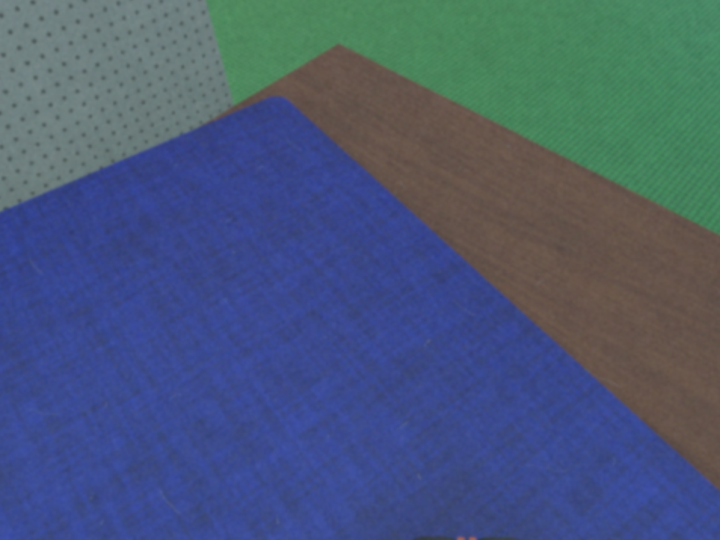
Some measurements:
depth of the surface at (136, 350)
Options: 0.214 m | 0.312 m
0.312 m

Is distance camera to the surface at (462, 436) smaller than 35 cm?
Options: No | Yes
Yes

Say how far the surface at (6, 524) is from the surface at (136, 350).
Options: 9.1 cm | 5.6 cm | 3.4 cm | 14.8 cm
9.1 cm

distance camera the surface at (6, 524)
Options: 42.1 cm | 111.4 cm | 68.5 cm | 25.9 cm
25.9 cm

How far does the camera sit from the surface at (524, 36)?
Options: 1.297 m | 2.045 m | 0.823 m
2.045 m

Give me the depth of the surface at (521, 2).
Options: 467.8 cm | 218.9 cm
218.9 cm

